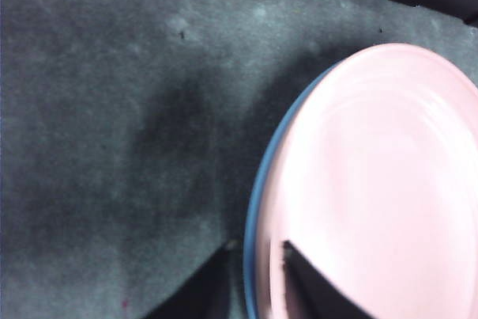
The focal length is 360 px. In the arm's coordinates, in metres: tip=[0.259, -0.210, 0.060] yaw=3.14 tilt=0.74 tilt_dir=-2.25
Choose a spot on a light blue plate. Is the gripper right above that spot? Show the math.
Light blue plate: pixel (250, 237)
Going straight down, the gripper lands at: (261, 253)
Gap right in the picture ≈ 0.000 m
Gap up in the picture ≈ 0.005 m
Picture right, in the arm's axes = (cos(yaw), sin(yaw)) = (cos(3.14), sin(3.14)) = (-1.000, 0.002)
Picture up, in the arm's axes = (-sin(yaw), cos(yaw)) = (-0.002, -1.000)
Move = gap right × picture right + gap up × picture up = 0.000 × (-1.000, 0.002) + 0.005 × (-0.002, -1.000) = (0.000, -0.005) m
New position = tip + move = (0.259, -0.210) + (0.000, -0.005) = (0.259, -0.215) m
Distance to move = √(0.000² + (-0.005)²) = 0.005 m
Lined up (within 0.02 m)? 0.005 < 0.02, so yes
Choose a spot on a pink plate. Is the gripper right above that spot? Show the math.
Pink plate: pixel (385, 186)
Going straight down, the gripper lands at: (261, 253)
Gap right in the picture ≈ 0.092 m
Gap up in the picture ≈ 0.032 m
Picture right, in the arm's axes = (cos(yaw), sin(yaw)) = (cos(3.14), sin(3.14)) = (-1.000, 0.002)
Picture up, in the arm's axes = (-sin(yaw), cos(yaw)) = (-0.002, -1.000)
Move = gap right × picture right + gap up × picture up = 0.092 × (-1.000, 0.002) + 0.032 × (-0.002, -1.000) = (-0.092, -0.032) m
New position = tip + move = (0.259, -0.210) + (-0.092, -0.032) = (0.167, -0.242) m
Distance to move = √((-0.092)² + (-0.032)²) = 0.097 m
Lined up (within 0.02 m)? 0.097 ≥ 0.02, so no
